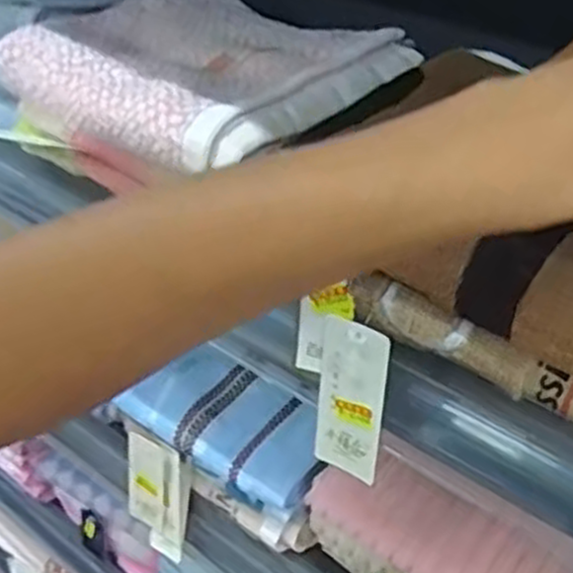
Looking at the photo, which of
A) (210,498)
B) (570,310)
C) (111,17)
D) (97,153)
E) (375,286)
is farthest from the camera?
(210,498)

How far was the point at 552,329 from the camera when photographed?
283 mm

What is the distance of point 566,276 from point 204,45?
0.874 feet

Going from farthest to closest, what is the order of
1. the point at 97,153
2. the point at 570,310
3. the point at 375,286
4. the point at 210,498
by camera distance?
1. the point at 210,498
2. the point at 97,153
3. the point at 375,286
4. the point at 570,310

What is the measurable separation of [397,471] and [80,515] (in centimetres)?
45.8

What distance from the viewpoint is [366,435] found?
1.181ft

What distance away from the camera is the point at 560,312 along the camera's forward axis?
0.280m

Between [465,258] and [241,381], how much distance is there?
0.303m

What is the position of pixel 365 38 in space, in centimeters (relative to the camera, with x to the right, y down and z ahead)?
(4.5, -14.0, 44.9)

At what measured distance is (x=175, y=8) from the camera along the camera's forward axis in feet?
1.676

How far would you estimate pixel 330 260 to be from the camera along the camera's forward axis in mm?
246

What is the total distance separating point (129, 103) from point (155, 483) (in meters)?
0.302

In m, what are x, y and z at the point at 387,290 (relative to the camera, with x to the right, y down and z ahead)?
(0.045, 0.002, 0.341)

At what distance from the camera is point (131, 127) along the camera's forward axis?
398 millimetres

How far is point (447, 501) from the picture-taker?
471 millimetres

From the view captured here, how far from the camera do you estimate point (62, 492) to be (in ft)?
2.794

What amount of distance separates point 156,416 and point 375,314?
0.940ft

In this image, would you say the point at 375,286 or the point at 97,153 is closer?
the point at 375,286

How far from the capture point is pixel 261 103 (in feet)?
1.275

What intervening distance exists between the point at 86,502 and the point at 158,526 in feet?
0.767

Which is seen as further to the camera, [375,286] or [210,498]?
[210,498]

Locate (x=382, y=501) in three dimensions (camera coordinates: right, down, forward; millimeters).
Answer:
(60, 132, 476)
